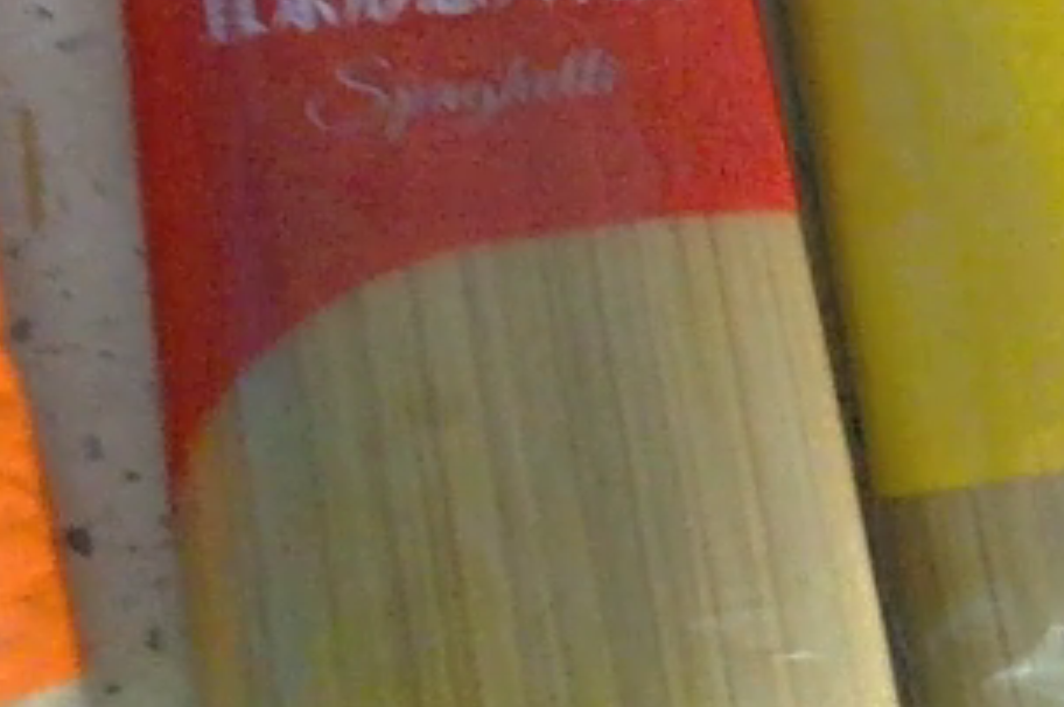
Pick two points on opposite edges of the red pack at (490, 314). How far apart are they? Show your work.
Real size: about 8.3 cm
Edge pixels: (160, 354), (810, 277)
Apparent size = sqrt((810 - 160)^2 + (354 - 277)^2) = 655 px
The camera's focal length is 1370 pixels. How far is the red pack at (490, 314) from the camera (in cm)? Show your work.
Distance from the camera = focal length * real size / apparent size = 1370 * 8.3 / 655 = 17.4 cm
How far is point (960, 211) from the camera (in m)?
0.183
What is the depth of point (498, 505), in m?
0.160
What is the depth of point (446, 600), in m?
0.158
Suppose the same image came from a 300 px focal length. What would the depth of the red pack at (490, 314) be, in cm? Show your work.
Distance from the camera = focal length * real size / apparent size = 300 * 8.3 / 655 = 3.8 cm
